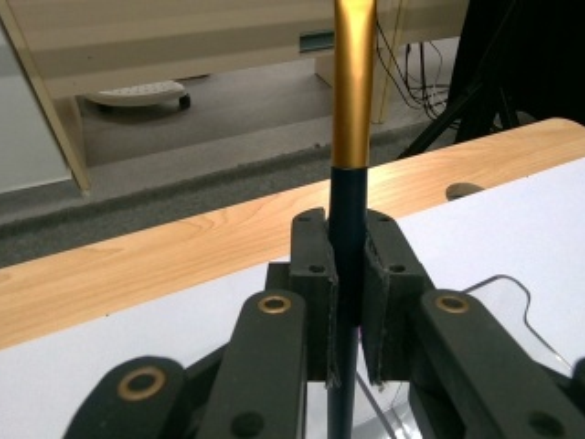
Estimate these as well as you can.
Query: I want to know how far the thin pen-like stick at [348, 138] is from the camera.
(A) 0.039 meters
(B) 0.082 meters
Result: (B)
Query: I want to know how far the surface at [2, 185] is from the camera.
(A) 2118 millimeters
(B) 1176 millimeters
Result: (B)
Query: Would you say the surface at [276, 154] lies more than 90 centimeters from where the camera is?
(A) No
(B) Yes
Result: (B)
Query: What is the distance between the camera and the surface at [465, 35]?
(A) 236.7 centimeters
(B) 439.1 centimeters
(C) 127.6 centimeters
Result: (C)
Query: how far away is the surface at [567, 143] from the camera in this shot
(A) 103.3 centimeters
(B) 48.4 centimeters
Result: (B)
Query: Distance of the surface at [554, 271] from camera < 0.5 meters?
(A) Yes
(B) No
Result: (A)
